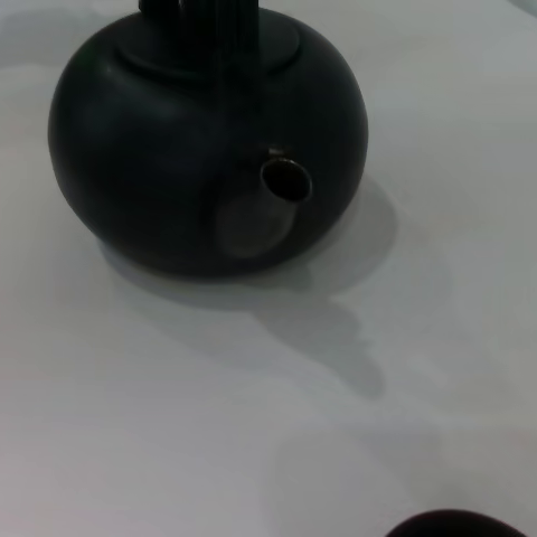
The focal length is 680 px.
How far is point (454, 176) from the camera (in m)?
0.353
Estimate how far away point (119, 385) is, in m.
0.248
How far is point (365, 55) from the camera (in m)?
0.460
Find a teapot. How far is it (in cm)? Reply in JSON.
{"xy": [208, 134], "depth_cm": 23.3}
